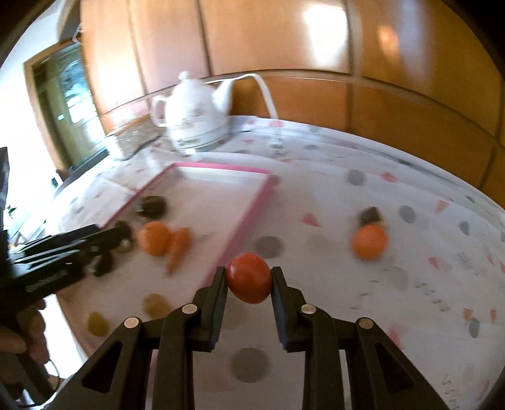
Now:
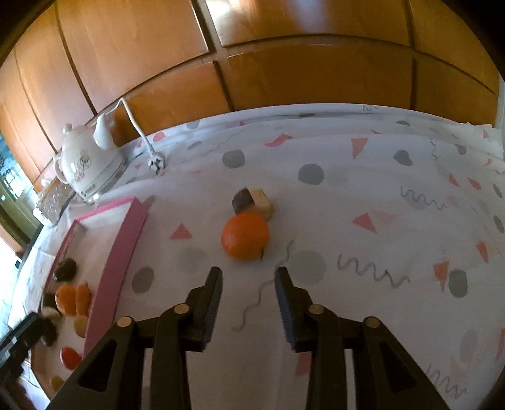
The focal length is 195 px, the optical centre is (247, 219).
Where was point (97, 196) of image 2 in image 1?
[193, 150]
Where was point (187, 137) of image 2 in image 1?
[302, 136]
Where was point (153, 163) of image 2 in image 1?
[275, 146]
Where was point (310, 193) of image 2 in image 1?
[405, 228]
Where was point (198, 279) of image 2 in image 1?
[326, 263]
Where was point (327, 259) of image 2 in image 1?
[411, 278]
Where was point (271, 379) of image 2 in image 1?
hidden
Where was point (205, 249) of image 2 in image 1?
[332, 241]
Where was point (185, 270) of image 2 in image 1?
[314, 251]
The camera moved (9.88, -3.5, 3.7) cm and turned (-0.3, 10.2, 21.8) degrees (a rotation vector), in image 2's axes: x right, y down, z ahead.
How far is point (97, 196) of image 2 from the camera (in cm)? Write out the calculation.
In image 1: (193, 150)
Lens distortion: too large to triangulate
Depth ≈ 33.9 cm
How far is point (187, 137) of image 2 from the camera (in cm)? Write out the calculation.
In image 1: (302, 136)
Lens distortion: too large to triangulate
Depth ≈ 35.8 cm
